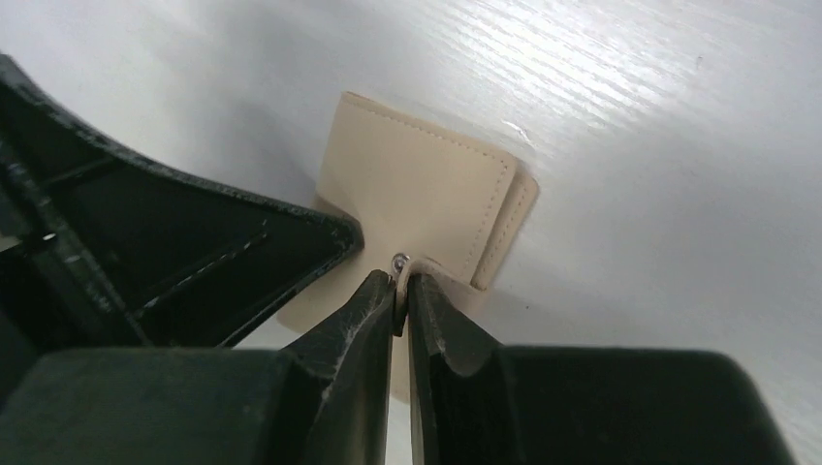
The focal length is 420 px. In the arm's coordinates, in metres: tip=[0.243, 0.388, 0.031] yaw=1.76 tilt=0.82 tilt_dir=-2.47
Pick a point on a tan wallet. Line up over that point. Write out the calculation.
Tan wallet: pixel (435, 191)
Where the gripper would land: (412, 275)
Offset right in the picture ~ 0.006 m
Offset up in the picture ~ 0.031 m
Picture right, in the arm's axes = (cos(yaw), sin(yaw)) = (cos(1.76), sin(1.76)) = (-0.188, 0.982)
Picture up, in the arm's axes = (-sin(yaw), cos(yaw)) = (-0.982, -0.188)
Move = offset right * picture right + offset up * picture up = 0.006 * (-0.188, 0.982) + 0.031 * (-0.982, -0.188) = (-0.032, 0.000) m
New position = tip + move = (0.243, 0.388) + (-0.032, 0.000) = (0.211, 0.388) m
Distance to move = sqrt((-0.032)**2 + 0.000**2) = 0.032 m
Lined up to begin with (within 0.02 m)? 0.032 >= 0.02, so no
